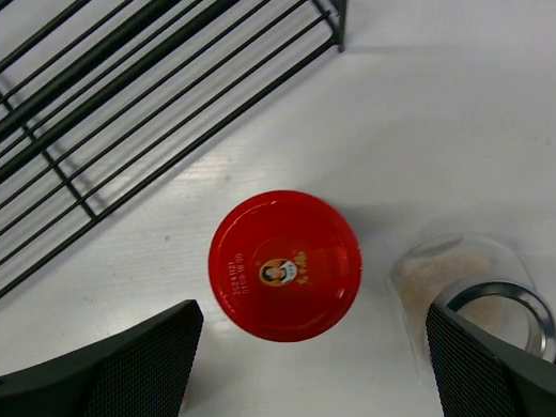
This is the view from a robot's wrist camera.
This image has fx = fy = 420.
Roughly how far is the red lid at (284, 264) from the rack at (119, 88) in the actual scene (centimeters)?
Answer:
approx 20.8 cm
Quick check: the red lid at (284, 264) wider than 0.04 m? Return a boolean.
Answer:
True
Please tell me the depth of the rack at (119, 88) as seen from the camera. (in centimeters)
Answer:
The camera is 28.7 cm from the rack at (119, 88).
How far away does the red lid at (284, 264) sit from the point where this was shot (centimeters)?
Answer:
Its depth is about 17.5 cm.
